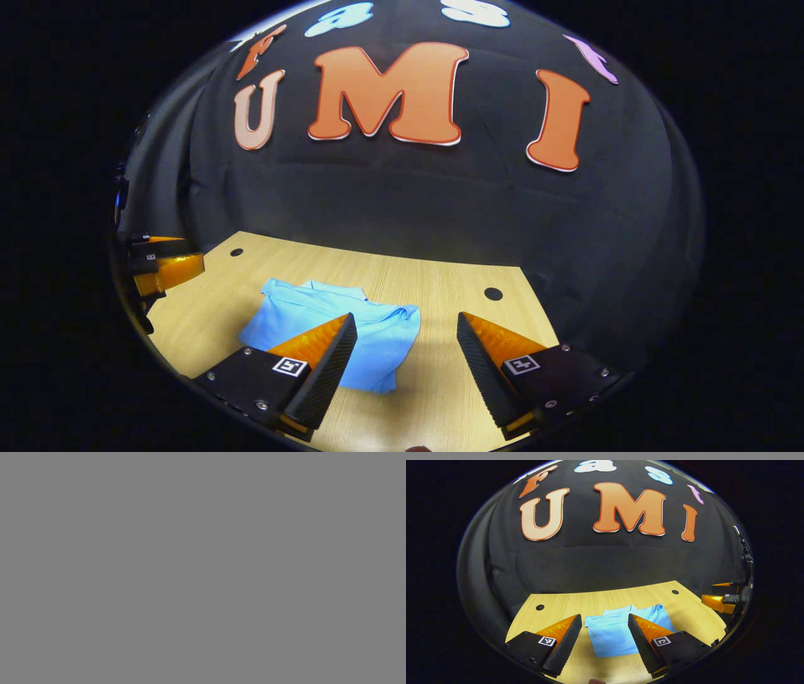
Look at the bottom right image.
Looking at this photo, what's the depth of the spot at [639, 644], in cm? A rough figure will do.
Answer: Approximately 8 cm.
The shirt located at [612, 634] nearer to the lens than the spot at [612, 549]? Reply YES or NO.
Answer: YES
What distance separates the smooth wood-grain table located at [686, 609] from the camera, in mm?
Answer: Its depth is about 373 mm.
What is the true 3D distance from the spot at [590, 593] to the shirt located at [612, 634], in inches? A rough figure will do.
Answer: I'd say 13 in.
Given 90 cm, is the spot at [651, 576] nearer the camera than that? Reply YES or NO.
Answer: YES
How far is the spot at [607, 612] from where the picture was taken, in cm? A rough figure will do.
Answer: Roughly 43 cm.
